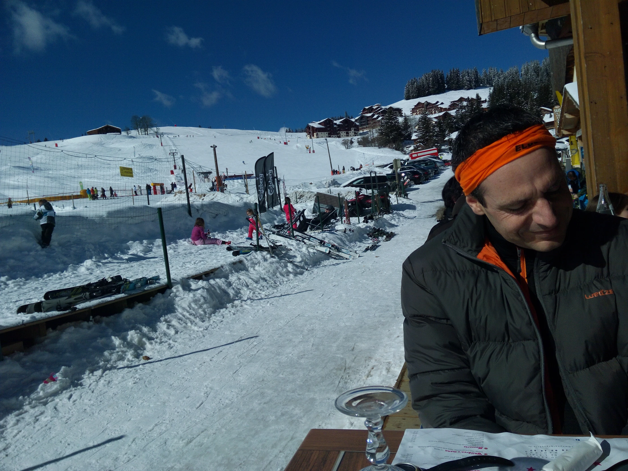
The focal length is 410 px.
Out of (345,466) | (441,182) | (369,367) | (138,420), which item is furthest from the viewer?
(441,182)

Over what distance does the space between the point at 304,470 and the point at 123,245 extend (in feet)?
39.4

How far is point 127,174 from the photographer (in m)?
16.6

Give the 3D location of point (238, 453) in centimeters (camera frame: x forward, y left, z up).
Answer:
(316, 58, -166)

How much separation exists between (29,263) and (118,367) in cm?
619

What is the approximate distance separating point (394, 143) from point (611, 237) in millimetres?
71434

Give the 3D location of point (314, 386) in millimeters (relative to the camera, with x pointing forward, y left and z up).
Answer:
(4145, -1, -1510)

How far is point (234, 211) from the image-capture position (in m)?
18.3

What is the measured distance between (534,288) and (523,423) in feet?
1.71

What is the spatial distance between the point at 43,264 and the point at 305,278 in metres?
6.07

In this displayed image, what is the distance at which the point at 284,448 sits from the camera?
3164 millimetres

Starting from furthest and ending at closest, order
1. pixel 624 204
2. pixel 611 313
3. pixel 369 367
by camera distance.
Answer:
pixel 369 367, pixel 624 204, pixel 611 313

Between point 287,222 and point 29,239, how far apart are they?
8.37m

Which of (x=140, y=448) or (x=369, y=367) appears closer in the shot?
(x=140, y=448)

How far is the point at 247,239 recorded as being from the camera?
1359 cm

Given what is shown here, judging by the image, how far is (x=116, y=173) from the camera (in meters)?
45.0

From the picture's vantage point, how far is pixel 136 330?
565 centimetres

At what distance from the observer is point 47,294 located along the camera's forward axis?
5.96m

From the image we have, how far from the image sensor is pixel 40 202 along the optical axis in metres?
10.7

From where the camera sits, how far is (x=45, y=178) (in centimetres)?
4016

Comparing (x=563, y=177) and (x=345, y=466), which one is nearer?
(x=345, y=466)

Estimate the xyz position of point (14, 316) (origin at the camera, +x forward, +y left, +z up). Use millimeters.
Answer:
(5172, 3743, -1018)

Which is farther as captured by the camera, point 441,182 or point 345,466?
point 441,182
